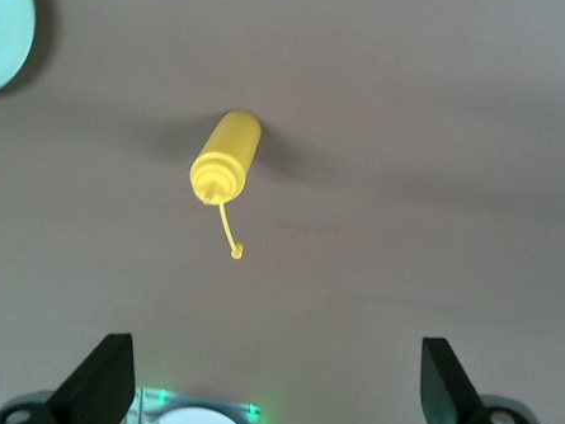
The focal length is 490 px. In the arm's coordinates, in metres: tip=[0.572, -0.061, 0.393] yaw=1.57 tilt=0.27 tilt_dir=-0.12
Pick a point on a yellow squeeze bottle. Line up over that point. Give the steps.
Yellow squeeze bottle: at (219, 170)
Spot straight below the gripper: (311, 86)
Error right in the picture ≈ -0.075 m
Error up in the picture ≈ -0.041 m
Picture right, in the arm's axes = (cos(yaw), sin(yaw)) = (cos(1.57), sin(1.57)) = (0.001, 1.000)
Picture up, in the arm's axes = (-sin(yaw), cos(yaw)) = (-1.000, 0.001)
Move = error right × picture right + error up × picture up = -0.075 × (0.001, 1.000) + (-0.041) × (-1.000, 0.001) = (0.041, -0.075) m
Goal = tip + move = (0.572, -0.061) + (0.041, -0.075) = (0.613, -0.136) m
Length of the move = √(0.041² + (-0.075)²) = 0.085 m
Lined up before the move (within 0.02 m)? 0.085 ≥ 0.02, so no
